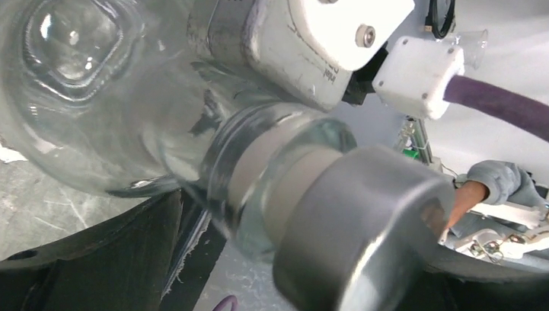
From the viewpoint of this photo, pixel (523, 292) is 0.044 m away.
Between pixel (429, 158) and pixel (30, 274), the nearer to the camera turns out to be pixel (30, 274).
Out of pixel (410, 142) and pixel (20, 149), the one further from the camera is pixel (410, 142).
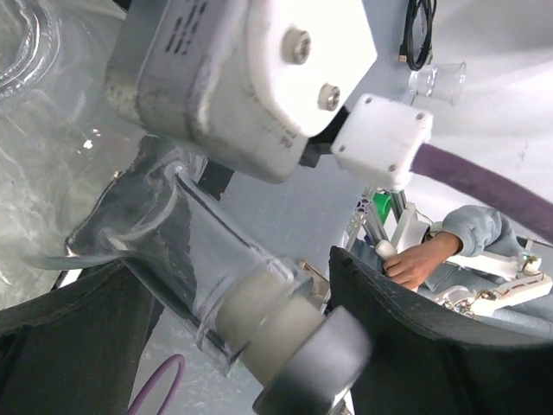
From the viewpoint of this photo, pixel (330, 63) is 0.072 m away.
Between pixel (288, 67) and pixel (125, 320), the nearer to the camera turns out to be pixel (288, 67).
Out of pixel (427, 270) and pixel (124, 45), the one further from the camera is pixel (427, 270).
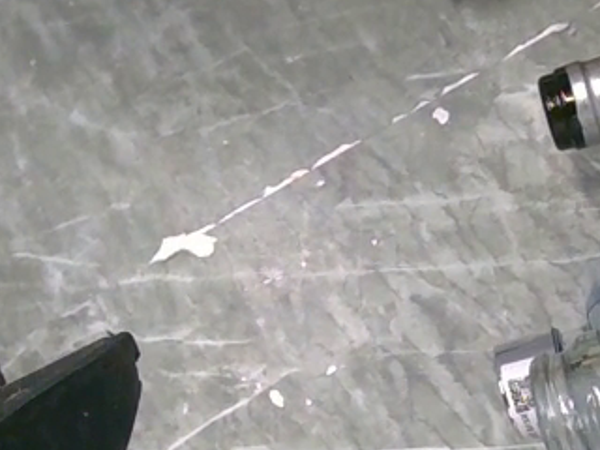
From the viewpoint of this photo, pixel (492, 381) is 0.324 m away.
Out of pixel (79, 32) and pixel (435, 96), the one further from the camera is pixel (79, 32).
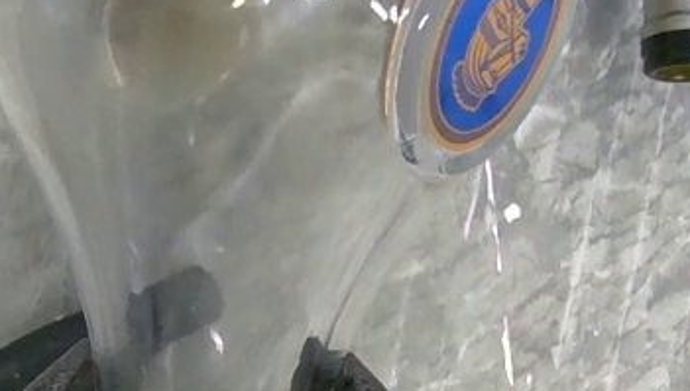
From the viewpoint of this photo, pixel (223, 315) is 0.111 m away.
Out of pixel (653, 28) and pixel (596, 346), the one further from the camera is pixel (596, 346).
